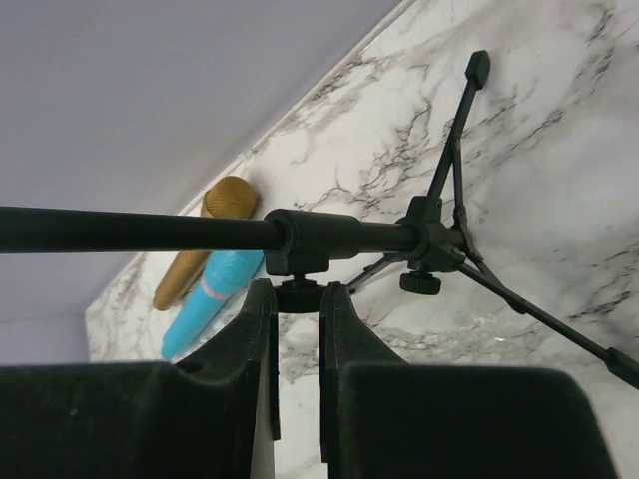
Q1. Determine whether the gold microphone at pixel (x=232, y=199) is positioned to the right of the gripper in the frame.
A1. no

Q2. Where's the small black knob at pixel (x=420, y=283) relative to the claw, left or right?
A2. right

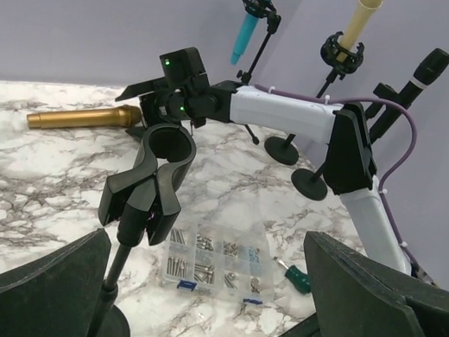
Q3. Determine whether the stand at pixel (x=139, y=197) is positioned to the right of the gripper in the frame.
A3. no

